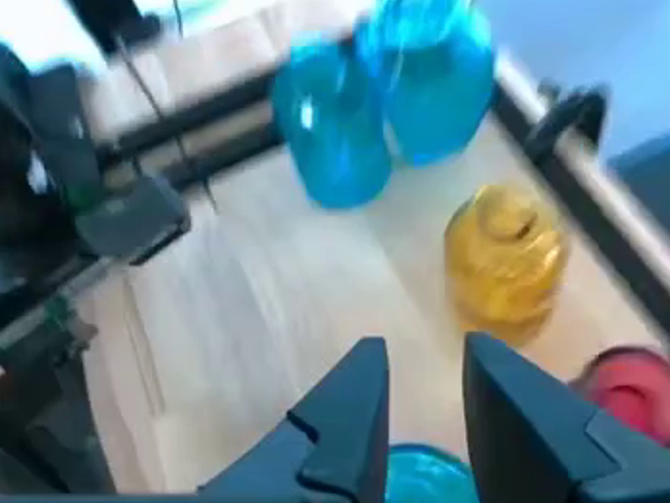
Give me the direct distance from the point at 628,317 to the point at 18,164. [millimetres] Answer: approximately 415mm
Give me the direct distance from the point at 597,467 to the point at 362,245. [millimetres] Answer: approximately 346mm
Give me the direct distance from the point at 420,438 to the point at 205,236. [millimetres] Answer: approximately 238mm
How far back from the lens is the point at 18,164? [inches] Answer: approximately 17.8in
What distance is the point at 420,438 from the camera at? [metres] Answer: approximately 0.337m
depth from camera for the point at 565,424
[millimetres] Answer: approximately 70mm
